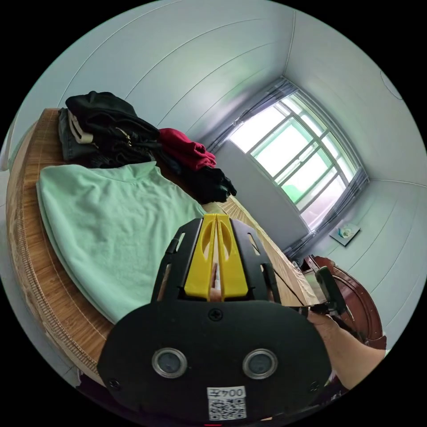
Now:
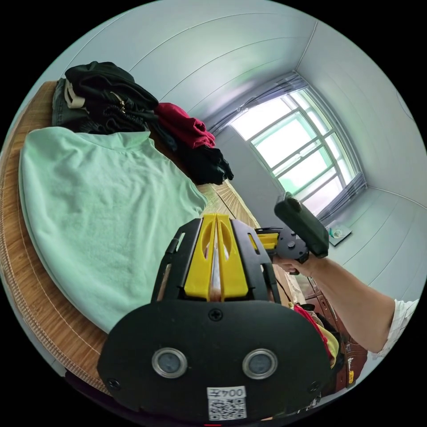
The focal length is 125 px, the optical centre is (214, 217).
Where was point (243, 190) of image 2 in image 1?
[248, 202]
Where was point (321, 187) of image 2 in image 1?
[325, 189]
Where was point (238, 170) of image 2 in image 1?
[240, 185]
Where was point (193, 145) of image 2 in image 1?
[196, 167]
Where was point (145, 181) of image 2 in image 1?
[157, 208]
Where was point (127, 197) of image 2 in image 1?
[143, 224]
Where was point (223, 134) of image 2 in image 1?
[222, 150]
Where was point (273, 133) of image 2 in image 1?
[271, 142]
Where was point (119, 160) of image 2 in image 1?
[132, 191]
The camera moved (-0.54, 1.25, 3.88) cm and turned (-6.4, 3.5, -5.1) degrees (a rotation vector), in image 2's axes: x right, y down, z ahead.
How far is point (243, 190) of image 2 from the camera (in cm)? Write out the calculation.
In image 1: (248, 202)
Lens distortion: small
Corrected for the turn = (248, 202) rotated by (6.4, -3.5, 5.1) degrees = (242, 191)
Shift in x = 242 - 243 = -1 px, too small to triangulate
Depth: about 248.5 cm
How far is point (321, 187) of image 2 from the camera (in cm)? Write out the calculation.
In image 1: (325, 189)
Lens distortion: too large to triangulate
Depth: about 218.6 cm
